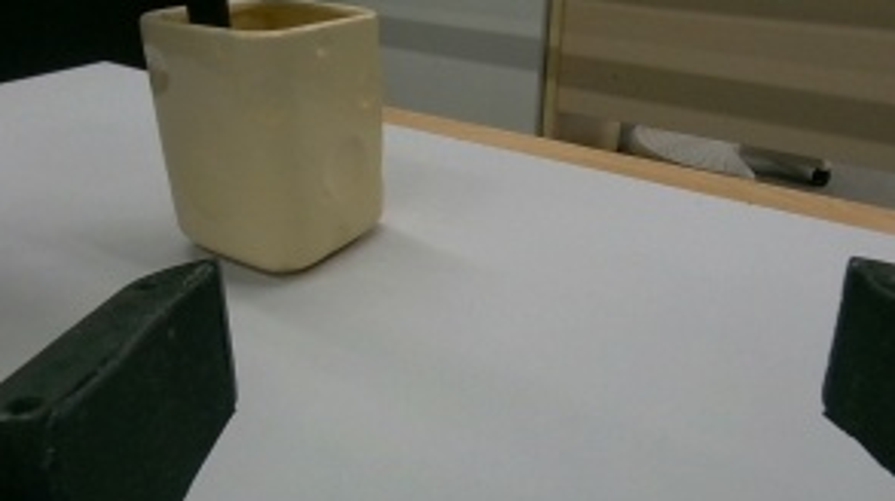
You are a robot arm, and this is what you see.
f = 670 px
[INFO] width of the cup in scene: 10 centimetres
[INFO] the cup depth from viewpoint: 27 centimetres
